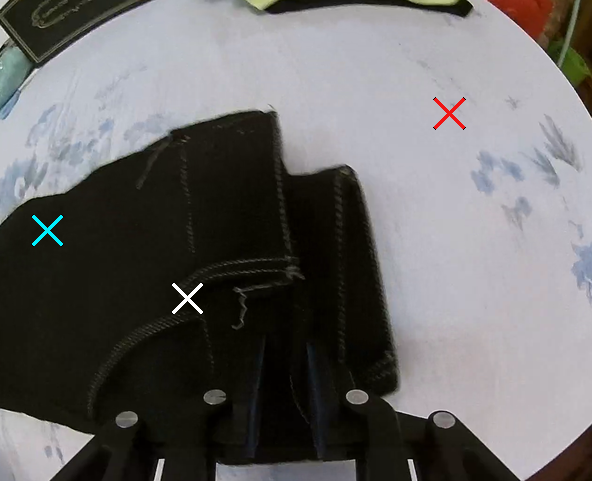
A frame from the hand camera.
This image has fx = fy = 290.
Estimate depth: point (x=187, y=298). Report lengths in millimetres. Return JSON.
{"value_mm": 126}
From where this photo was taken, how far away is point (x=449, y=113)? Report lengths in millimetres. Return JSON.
{"value_mm": 180}
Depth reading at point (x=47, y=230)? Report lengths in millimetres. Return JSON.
{"value_mm": 152}
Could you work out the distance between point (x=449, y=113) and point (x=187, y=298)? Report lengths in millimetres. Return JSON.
{"value_mm": 214}
